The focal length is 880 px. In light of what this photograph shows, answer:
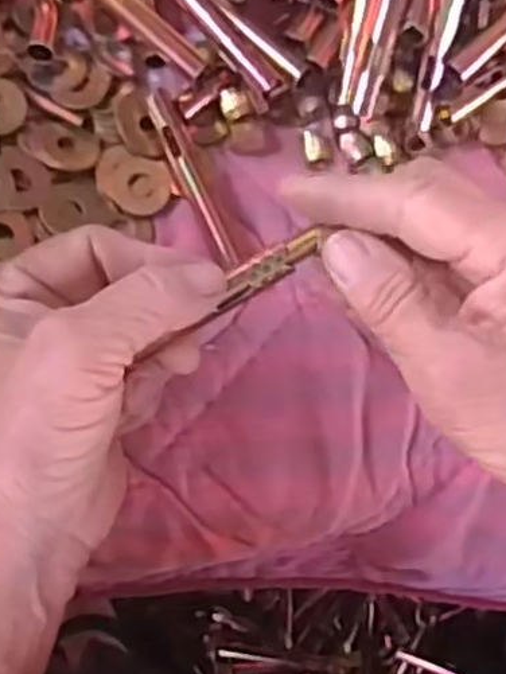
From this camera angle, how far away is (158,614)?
708mm

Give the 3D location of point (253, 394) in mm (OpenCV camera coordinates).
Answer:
(0, 24, 352)

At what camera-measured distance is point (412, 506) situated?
371 mm

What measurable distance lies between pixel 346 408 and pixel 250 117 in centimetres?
13.1

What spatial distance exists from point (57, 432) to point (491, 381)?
0.410 ft

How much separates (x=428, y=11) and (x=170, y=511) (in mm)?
225

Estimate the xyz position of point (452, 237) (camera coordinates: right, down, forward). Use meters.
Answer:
(0.059, -0.028, 0.265)

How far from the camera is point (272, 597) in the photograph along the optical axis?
710 mm

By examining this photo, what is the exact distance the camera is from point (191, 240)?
0.368 m

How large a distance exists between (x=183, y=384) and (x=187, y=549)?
2.70 inches

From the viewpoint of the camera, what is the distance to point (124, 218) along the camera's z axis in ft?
1.218

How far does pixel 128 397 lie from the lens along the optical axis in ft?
0.957

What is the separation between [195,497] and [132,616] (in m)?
0.390

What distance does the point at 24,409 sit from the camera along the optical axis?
249mm

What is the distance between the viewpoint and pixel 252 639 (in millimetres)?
705

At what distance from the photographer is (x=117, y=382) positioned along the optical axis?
259mm

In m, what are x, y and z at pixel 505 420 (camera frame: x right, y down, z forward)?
(0.073, 0.025, 0.256)

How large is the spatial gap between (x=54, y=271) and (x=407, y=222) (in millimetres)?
112

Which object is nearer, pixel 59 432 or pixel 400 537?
pixel 59 432
